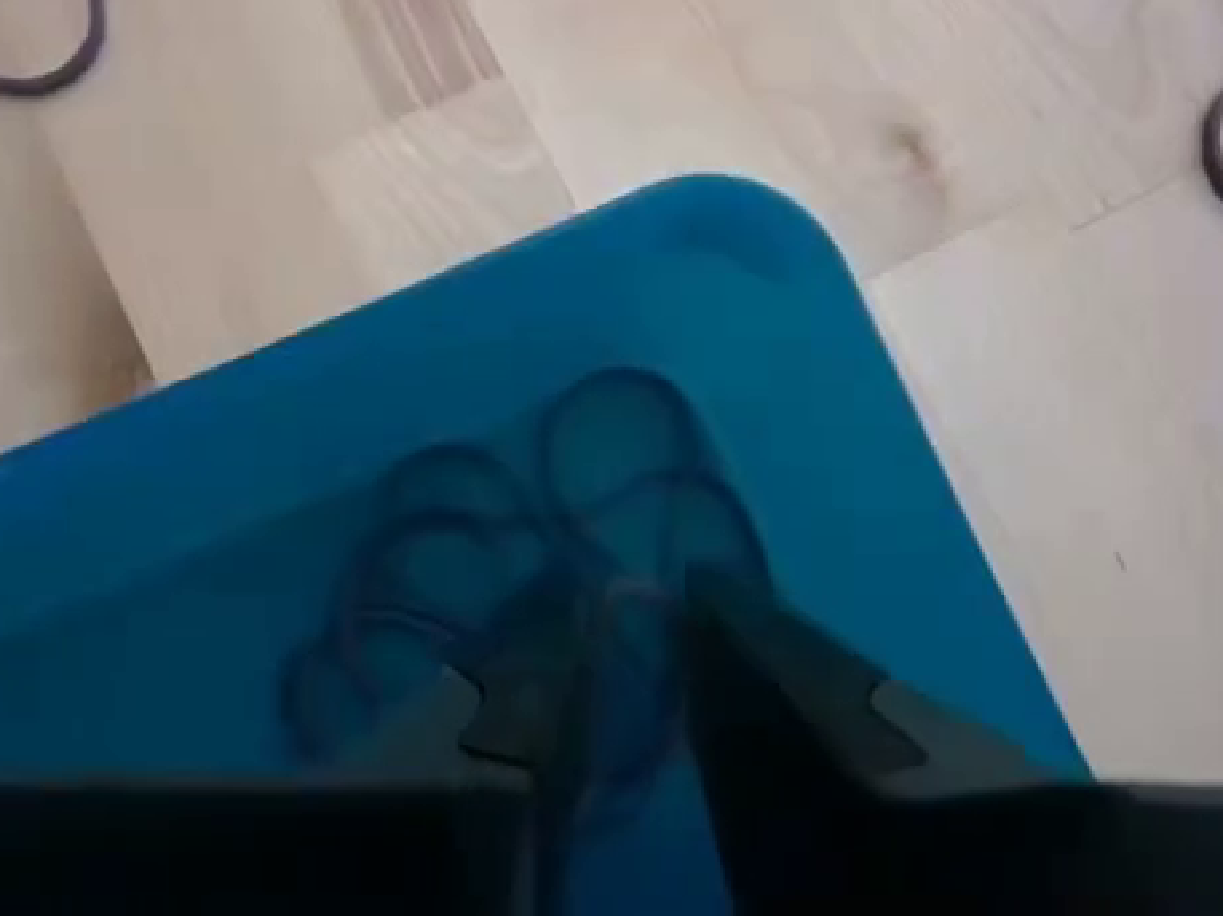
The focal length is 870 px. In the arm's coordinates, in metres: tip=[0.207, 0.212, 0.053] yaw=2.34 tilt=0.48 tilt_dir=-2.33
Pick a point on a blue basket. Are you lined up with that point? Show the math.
Blue basket: at (236, 491)
Going straight down, the gripper lands at: (621, 571)
Offset right in the image: about -0.052 m
Offset up in the image: about 0.013 m
Image right, in the arm's axes = (cos(yaw), sin(yaw)) = (cos(2.34), sin(2.34)) = (-0.696, 0.718)
Image up, in the arm's axes = (-sin(yaw), cos(yaw)) = (-0.718, -0.696)
Move = offset right * image right + offset up * image up = -0.052 * (-0.696, 0.718) + 0.013 * (-0.718, -0.696) = (0.027, -0.046) m
Goal = tip + move = (0.207, 0.212) + (0.027, -0.046) = (0.234, 0.166) m
Distance to move = sqrt(0.027^2 + (-0.046)^2) = 0.053 m
Lined up (within 0.02 m)? 0.053 >= 0.02, so no
